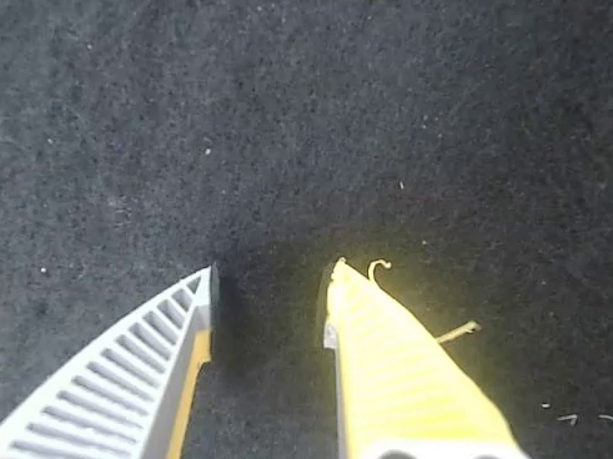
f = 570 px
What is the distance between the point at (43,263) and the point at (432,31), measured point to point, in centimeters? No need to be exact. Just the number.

9

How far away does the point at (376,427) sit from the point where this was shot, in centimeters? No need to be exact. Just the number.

8

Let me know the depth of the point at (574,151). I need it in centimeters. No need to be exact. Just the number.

12

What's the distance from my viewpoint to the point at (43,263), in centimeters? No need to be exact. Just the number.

12

